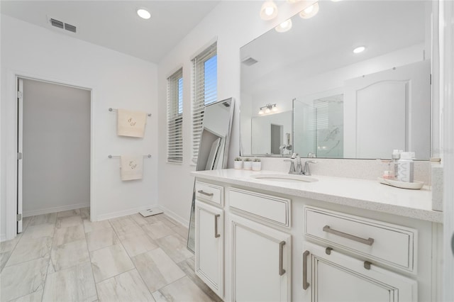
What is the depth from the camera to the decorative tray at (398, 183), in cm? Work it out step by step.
Edge pixels: (379, 181), (423, 186)
Actual span across the view ~ 18.4 cm
Apparent span = sqrt((423 - 379)**2 + (186 - 181)**2) = 44 px
Focal length ~ 170 px
Distance = focal length * actual span / apparent span = 170 * 18.4 / 44 = 71.1 cm
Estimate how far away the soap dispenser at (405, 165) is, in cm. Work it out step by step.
Edge pixels: (406, 151), (405, 181)
Actual span across the view ~ 13.3 cm
Apparent span = sqrt((406 - 405)**2 + (181 - 151)**2) = 30 px
Distance = focal length * actual span / apparent span = 170 * 13.3 / 30 = 75.4 cm
